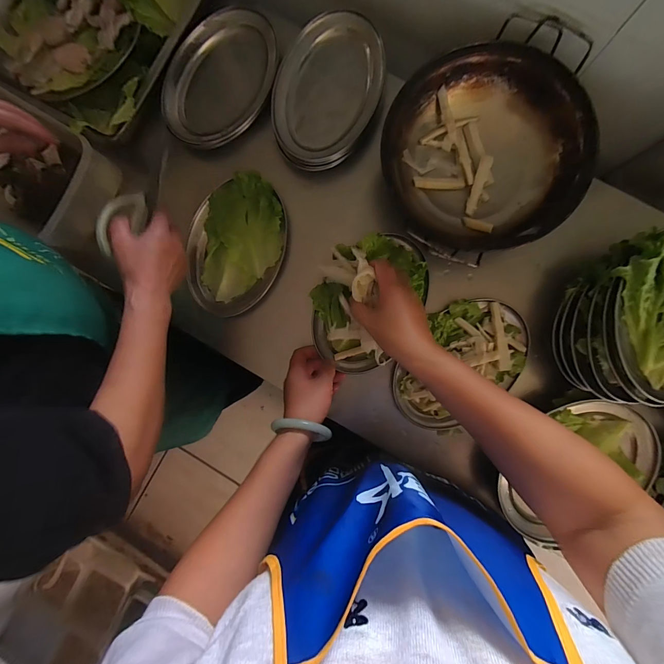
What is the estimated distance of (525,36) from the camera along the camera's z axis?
40.2 centimetres

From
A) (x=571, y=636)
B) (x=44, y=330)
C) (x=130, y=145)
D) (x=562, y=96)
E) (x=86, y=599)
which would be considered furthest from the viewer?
(x=86, y=599)

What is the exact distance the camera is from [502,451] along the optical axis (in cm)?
32.4

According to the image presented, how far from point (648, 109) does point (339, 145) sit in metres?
0.393

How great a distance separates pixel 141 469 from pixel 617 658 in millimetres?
387

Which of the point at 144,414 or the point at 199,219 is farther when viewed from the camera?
the point at 199,219

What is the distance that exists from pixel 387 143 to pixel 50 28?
1.844 ft

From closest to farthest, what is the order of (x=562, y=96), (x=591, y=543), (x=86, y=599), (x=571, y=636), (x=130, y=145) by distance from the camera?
(x=571, y=636) < (x=591, y=543) < (x=562, y=96) < (x=130, y=145) < (x=86, y=599)

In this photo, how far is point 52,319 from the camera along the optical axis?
330 millimetres

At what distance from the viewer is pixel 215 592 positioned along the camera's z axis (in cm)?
31.2

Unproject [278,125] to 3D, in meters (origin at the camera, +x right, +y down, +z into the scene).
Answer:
(-0.077, -0.298, 0.482)

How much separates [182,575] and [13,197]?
0.622 m

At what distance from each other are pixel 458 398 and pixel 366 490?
0.132 m

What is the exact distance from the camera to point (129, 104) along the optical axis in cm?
46.1

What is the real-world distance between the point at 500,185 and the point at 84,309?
22.14 inches

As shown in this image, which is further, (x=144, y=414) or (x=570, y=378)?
(x=570, y=378)

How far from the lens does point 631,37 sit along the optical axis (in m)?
0.375

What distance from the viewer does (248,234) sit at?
0.509 m

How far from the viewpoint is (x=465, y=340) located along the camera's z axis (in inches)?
18.75

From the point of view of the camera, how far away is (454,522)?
1.042 ft

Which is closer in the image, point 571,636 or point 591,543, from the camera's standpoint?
point 571,636

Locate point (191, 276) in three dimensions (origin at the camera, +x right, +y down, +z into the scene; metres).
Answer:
(-0.216, -0.085, 0.514)

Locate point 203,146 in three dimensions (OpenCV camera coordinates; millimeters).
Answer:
(-195, -281, 508)
